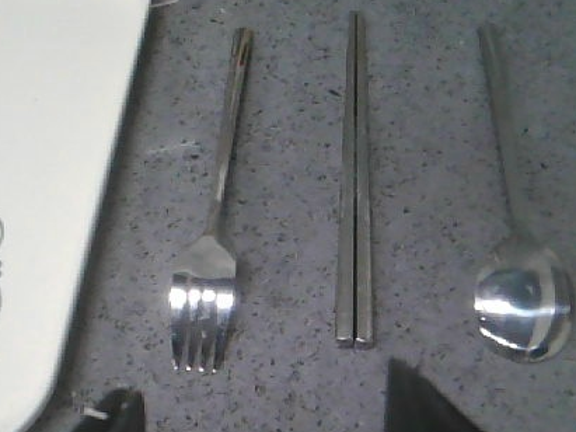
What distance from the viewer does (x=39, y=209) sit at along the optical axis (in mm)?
288

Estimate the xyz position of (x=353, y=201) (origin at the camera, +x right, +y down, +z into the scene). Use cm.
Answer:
(2.8, -0.6, 29.5)

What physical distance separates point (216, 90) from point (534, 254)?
161 millimetres

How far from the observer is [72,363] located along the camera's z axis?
0.817 feet

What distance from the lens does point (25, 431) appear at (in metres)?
0.226

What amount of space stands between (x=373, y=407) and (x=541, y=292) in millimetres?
82

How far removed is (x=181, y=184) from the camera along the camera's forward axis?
299 millimetres

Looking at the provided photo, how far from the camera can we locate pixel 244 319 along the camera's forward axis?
263mm

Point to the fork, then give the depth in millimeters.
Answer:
(213, 241), 278 millimeters

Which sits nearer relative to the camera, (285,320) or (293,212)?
(285,320)

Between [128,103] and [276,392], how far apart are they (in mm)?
158

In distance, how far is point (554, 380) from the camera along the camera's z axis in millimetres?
253

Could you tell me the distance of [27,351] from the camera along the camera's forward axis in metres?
0.251

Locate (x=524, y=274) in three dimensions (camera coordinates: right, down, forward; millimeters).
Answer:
(93, 23, 277)

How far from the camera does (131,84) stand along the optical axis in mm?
320

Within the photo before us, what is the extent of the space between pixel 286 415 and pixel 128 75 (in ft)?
0.561

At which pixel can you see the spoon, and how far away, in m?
(519, 241), 0.286 m

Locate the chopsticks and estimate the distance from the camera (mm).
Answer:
[356,184], 298 mm

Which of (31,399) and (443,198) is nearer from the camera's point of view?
(31,399)

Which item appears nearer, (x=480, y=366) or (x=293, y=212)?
(x=480, y=366)
